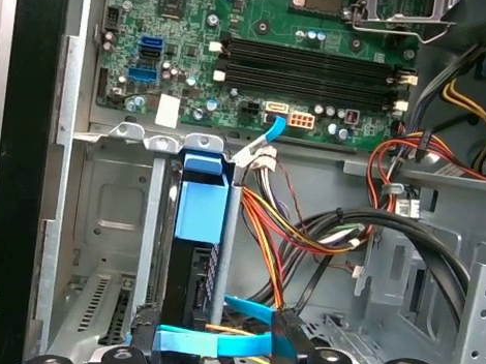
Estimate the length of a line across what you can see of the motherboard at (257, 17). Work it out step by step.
True span ~ 24.4 cm
Edge pixels: (108, 0), (418, 36)
Apparent span = sqrt((418 - 108)**2 + (36 - 0)**2) = 312 px
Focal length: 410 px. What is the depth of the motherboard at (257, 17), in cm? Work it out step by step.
Distance = focal length * true span / apparent span = 410 * 24.4 / 312 = 32.1 cm
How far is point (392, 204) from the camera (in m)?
0.309
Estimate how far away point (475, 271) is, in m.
0.191
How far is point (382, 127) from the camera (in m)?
0.329
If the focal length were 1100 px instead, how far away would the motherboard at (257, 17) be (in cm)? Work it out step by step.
Distance = focal length * true span / apparent span = 1100 * 24.4 / 312 = 86.0 cm
